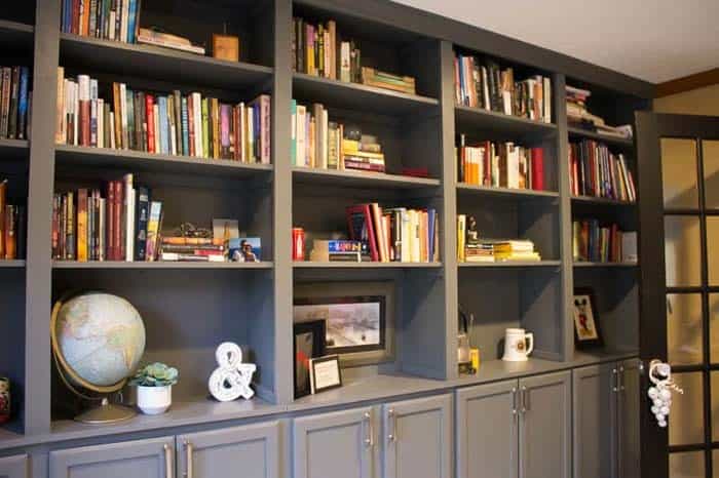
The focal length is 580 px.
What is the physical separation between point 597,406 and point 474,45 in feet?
7.01

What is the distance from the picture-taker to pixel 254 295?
99.7 inches

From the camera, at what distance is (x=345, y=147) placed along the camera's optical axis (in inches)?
104

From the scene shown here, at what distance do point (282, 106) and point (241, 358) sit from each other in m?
1.08

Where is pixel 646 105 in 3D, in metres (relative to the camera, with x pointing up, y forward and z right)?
(0.89, 3.88, 1.91)

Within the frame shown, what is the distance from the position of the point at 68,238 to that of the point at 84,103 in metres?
0.48

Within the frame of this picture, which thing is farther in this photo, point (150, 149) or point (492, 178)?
point (492, 178)

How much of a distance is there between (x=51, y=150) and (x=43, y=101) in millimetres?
162

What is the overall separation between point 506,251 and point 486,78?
93 cm

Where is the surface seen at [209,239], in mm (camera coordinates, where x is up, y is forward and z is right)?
(-2, 2312, -597)

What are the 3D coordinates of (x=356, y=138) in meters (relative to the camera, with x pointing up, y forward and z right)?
(0.48, 2.77, -0.01)

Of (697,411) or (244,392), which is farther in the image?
(697,411)

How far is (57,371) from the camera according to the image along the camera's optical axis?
220cm

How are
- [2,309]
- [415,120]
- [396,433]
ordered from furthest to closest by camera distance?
[415,120] > [396,433] > [2,309]

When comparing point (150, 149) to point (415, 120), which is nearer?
point (150, 149)

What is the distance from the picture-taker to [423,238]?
282cm

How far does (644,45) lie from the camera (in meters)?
3.19

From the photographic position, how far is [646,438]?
2904 millimetres

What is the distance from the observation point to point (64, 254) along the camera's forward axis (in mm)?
1997

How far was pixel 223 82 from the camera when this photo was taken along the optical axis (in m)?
2.47

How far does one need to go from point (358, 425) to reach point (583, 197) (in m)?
1.96

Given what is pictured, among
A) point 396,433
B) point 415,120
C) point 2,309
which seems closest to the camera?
point 2,309

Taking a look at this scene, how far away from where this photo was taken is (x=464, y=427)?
2.77m
